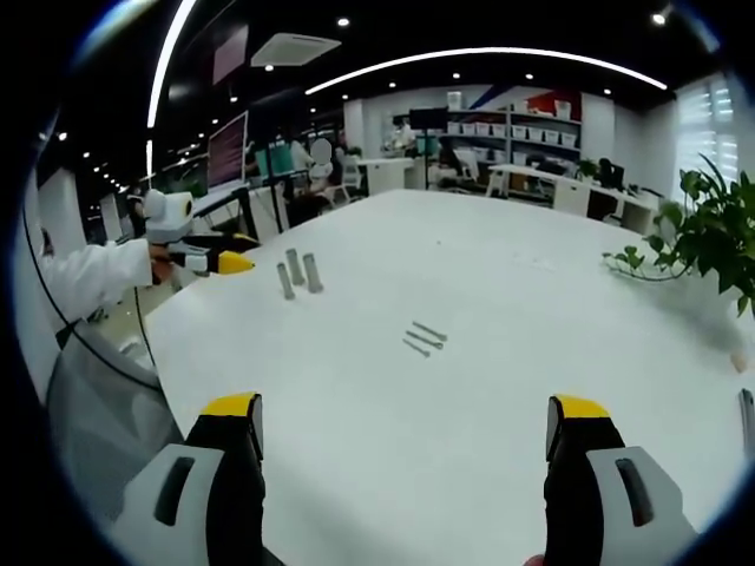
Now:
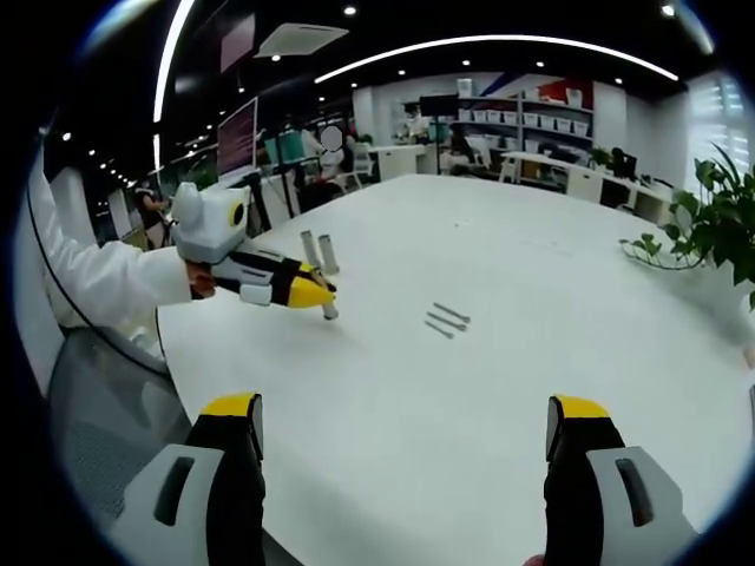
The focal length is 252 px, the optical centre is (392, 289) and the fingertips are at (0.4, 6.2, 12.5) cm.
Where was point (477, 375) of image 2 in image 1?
[454, 392]
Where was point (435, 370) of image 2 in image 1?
[413, 387]
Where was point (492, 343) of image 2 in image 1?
[469, 361]
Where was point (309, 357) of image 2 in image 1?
[292, 372]
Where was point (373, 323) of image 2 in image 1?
[353, 341]
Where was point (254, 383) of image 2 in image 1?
[248, 388]
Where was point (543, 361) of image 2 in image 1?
[521, 376]
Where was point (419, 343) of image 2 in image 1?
[398, 361]
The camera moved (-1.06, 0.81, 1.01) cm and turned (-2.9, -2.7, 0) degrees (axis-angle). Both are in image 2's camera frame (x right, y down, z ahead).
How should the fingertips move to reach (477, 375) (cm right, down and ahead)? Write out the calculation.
Match in image 1: (454, 392)
Lens distortion: too large to triangulate
Depth ≈ 22.4 cm
Right of the camera ≈ 8.1 cm
Down from the camera ≈ 8.3 cm
Offset = (right, down, depth) - fingertips = (8.1, 8.3, 22.4) - (0.4, 6.2, 12.5) = (7.7, 2.1, 9.9) cm
Is that point where the fingertips would close? no
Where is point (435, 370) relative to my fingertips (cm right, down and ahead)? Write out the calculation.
Match in image 1: (413, 387)
Lens distortion: too large to triangulate
Depth ≈ 23.5 cm
Right of the camera ≈ 4.2 cm
Down from the camera ≈ 7.9 cm
Offset = (right, down, depth) - fingertips = (4.2, 7.9, 23.5) - (0.4, 6.2, 12.5) = (3.8, 1.7, 11.0) cm
Is that point where the fingertips would close? no
